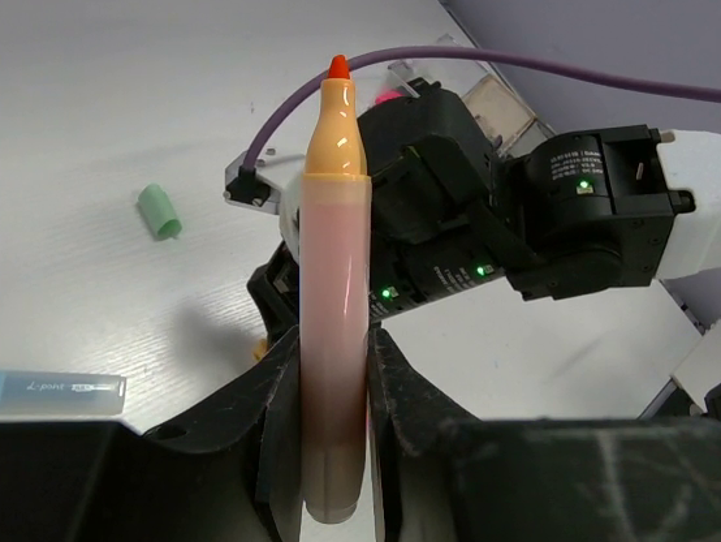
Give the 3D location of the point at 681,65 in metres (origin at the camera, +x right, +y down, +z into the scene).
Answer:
(0.430, -0.275, 0.682)

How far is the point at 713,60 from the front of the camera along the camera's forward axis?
2.153 feet

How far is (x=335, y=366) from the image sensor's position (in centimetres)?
10.6

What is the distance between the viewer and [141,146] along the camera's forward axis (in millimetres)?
463

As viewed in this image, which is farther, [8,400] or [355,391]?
[8,400]

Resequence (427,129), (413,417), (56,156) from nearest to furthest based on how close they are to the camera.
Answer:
(413,417) < (427,129) < (56,156)

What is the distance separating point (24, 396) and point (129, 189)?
0.625 feet

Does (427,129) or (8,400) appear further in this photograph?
(8,400)

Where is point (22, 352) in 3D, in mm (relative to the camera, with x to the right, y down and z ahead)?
(-229, 55, 340)

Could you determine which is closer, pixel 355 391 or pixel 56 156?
pixel 355 391

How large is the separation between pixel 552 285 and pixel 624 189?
0.056 meters

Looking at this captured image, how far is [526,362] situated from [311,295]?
1.576 ft

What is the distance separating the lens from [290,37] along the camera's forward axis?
635 millimetres

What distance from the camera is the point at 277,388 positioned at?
95 millimetres

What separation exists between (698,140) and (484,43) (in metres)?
0.718

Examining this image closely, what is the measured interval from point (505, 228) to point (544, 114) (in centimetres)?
67.6

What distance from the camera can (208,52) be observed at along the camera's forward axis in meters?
0.560

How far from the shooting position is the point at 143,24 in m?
0.539

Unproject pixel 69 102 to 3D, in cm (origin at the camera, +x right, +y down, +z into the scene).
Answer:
(-26.0, -15.1, 45.3)

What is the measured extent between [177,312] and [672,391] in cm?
58.5

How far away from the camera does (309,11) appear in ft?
2.229

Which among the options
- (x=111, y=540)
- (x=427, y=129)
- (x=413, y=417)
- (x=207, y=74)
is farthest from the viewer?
(x=207, y=74)

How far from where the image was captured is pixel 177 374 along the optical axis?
378 mm
